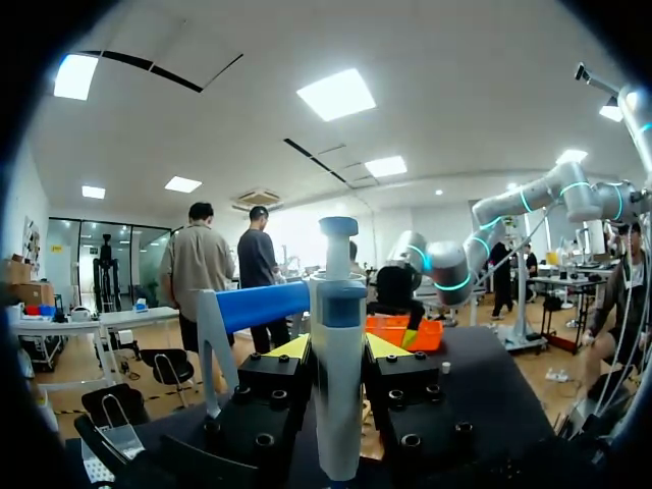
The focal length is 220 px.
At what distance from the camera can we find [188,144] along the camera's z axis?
6.374ft

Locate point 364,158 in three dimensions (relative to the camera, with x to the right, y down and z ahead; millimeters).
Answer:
(426, -1455, 3030)

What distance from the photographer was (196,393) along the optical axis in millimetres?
1293

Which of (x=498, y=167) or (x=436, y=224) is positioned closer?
(x=498, y=167)

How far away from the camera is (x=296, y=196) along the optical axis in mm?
4525

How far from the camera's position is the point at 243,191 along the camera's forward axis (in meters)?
3.771

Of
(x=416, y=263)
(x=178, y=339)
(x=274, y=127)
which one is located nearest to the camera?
(x=416, y=263)

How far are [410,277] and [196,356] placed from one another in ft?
9.571

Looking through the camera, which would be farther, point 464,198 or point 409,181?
point 464,198

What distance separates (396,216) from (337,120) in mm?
3728

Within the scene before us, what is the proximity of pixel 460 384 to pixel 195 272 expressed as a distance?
1.425 m

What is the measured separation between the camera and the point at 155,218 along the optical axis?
4.134 meters

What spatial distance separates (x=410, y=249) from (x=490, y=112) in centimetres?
252.7

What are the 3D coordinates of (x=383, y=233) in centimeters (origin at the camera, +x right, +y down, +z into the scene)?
(123.9, -54.1, 553.8)

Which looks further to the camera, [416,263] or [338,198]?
[338,198]

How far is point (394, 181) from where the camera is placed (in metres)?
3.930

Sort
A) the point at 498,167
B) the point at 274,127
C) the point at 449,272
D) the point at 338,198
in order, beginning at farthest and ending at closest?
1. the point at 338,198
2. the point at 498,167
3. the point at 274,127
4. the point at 449,272

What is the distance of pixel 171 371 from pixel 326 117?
2518 mm

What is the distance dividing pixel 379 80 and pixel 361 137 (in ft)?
3.223

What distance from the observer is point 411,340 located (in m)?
0.329

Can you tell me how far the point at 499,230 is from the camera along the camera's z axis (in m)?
0.614

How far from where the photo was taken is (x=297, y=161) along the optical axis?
2.955m

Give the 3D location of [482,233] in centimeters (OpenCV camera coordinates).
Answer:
(49.6, -7.1, 61.2)
